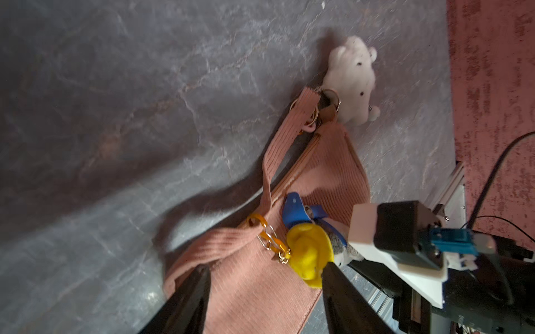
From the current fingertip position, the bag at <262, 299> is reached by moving 0.2 cm left, 11.0 cm down and 4.9 cm forward.
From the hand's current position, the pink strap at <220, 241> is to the left.
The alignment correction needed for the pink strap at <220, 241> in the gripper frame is 3.6 cm left and 3.0 cm down.
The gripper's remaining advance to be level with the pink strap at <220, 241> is 4.6 cm.
